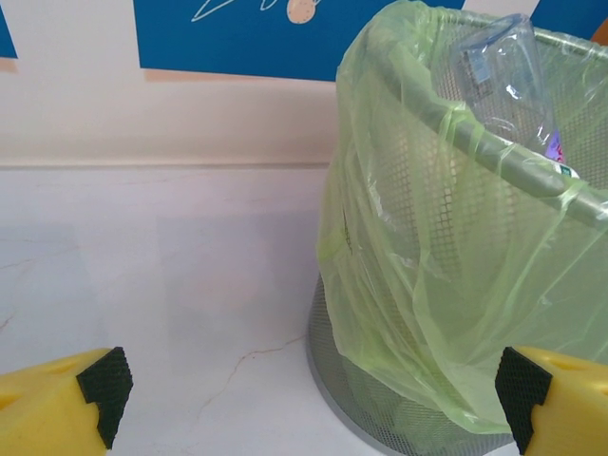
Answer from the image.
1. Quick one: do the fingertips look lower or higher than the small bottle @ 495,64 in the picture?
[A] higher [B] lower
B
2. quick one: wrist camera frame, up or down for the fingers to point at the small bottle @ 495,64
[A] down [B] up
B
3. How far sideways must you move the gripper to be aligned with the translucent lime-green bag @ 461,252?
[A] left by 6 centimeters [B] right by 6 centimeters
B
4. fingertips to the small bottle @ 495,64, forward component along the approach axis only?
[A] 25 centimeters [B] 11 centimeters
A
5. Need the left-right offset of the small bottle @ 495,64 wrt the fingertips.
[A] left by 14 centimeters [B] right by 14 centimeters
B
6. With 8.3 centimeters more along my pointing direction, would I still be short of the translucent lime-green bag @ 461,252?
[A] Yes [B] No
B
